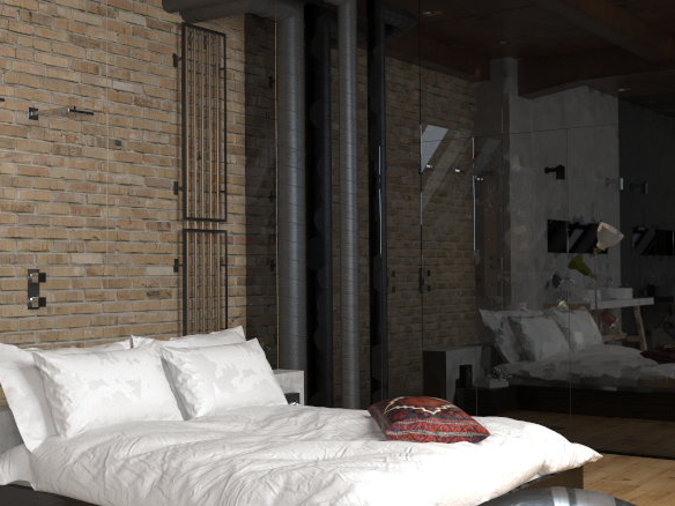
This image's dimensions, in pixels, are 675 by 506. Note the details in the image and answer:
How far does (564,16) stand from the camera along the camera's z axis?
6.40 m

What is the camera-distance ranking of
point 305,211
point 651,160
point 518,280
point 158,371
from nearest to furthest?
point 158,371, point 651,160, point 518,280, point 305,211

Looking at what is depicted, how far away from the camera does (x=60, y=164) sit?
522 cm

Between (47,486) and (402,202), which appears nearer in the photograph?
(47,486)

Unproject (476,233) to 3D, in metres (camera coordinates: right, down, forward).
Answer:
(0.92, -0.13, 6.76)

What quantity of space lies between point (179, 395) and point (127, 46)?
192cm

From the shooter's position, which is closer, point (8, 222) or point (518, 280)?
point (8, 222)

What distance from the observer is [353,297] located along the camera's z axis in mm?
7075

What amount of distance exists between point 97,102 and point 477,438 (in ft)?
8.81

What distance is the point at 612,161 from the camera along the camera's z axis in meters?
6.21

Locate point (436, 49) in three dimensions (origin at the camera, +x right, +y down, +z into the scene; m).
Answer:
(0.67, -1.39, 6.95)

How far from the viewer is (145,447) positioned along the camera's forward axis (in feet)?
14.1

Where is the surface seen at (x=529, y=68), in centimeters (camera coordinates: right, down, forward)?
(124, -118, 654)

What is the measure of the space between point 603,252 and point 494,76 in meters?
1.38

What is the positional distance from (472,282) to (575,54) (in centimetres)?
160

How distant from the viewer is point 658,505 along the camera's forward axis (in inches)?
189

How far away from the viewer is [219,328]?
6142mm

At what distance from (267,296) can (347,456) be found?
8.34ft

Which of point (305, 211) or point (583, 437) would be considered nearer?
point (583, 437)

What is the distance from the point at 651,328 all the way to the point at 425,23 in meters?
2.56

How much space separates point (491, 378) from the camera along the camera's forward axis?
6.68 meters

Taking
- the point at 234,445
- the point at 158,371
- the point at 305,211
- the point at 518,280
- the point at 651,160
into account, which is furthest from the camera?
the point at 305,211

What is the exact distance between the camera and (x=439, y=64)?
693 cm
